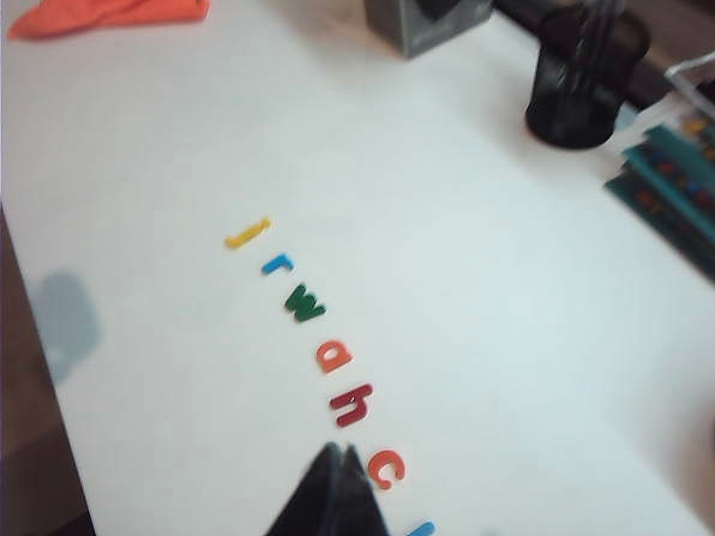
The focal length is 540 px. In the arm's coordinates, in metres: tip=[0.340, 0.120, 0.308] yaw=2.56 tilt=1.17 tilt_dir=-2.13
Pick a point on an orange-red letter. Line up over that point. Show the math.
Orange-red letter: pixel (329, 362)
Spot straight below the gripper: below the picture
Offset right in the picture ≈ -0.056 m
Offset up in the picture ≈ 0.139 m
Picture right, in the arm's axes = (cos(yaw), sin(yaw)) = (cos(2.56), sin(2.56)) = (-0.836, 0.549)
Picture up, in the arm's axes = (-sin(yaw), cos(yaw)) = (-0.549, -0.836)
Move = offset right * picture right + offset up * picture up = -0.056 * (-0.836, 0.549) + 0.139 * (-0.549, -0.836) = (-0.029, -0.147) m
New position = tip + move = (0.340, 0.120) + (-0.029, -0.147) = (0.311, -0.027) m
Length of the move = sqrt((-0.029)^2 + (-0.147)^2) = 0.150 m
Lined up to begin with (within 0.02 m)? 0.150 >= 0.02, so no
